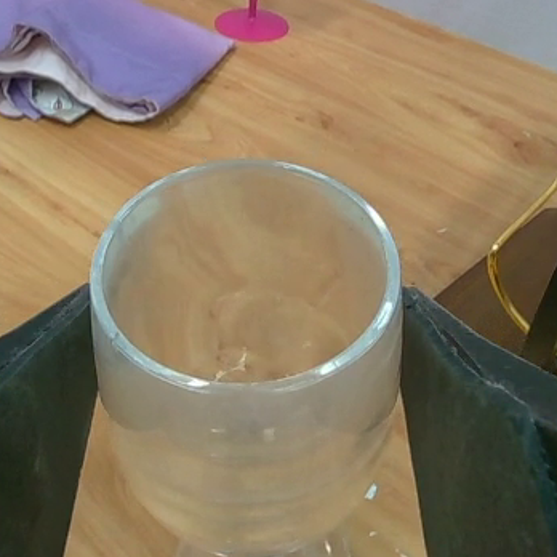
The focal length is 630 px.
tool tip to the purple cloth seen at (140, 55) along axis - 34.9 centimetres
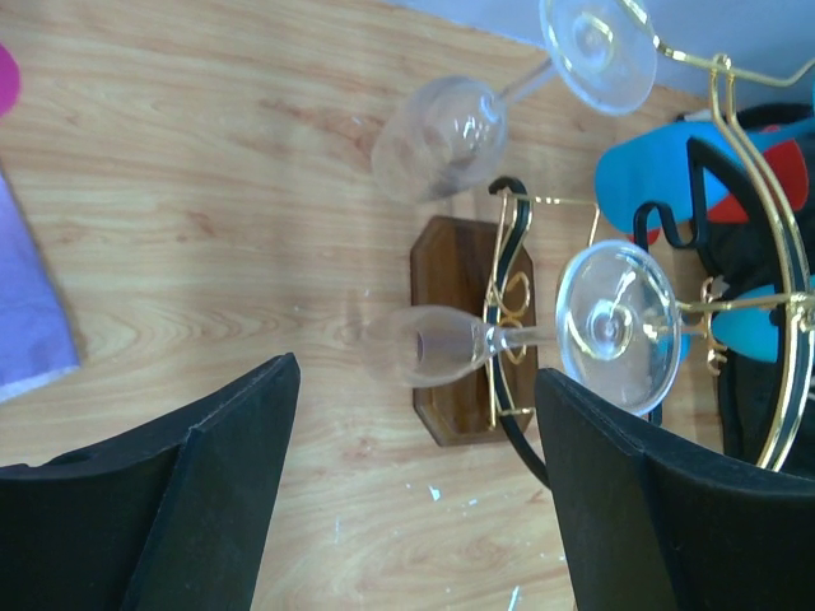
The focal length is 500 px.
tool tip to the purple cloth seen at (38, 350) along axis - 9.4 centimetres
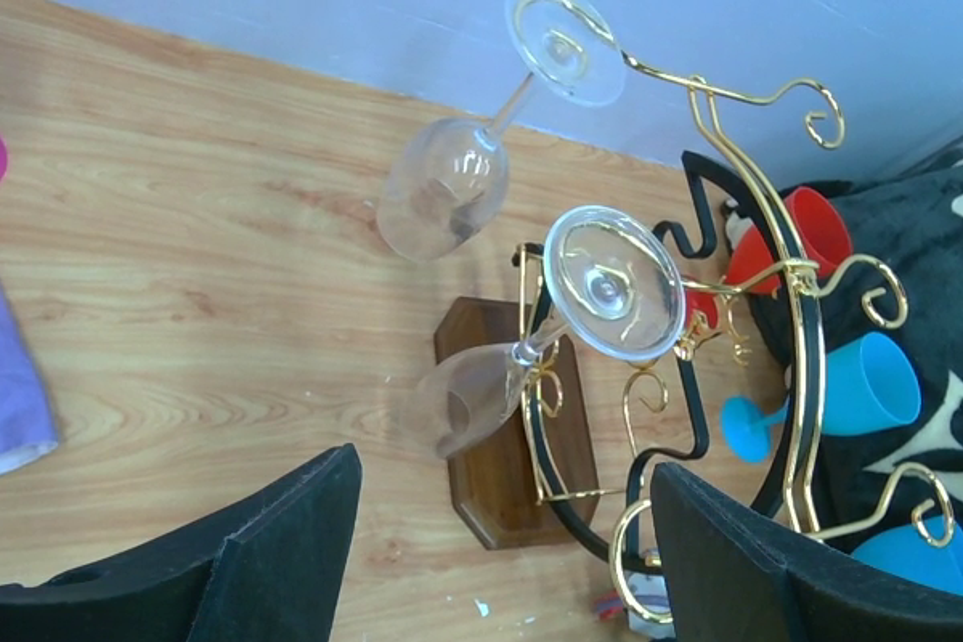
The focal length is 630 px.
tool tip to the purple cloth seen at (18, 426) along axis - 12.2 centimetres
